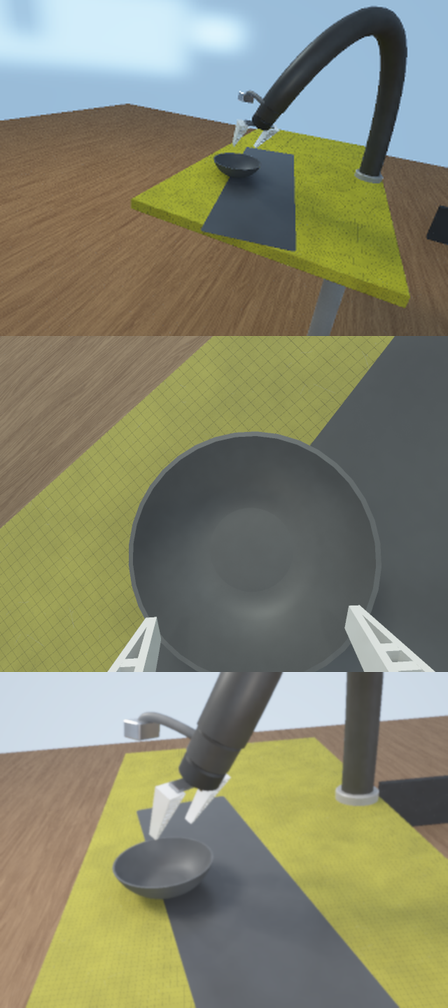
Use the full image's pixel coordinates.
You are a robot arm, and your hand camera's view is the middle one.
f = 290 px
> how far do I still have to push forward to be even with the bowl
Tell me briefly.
About 0.095 metres.
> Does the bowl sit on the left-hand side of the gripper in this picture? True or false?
False
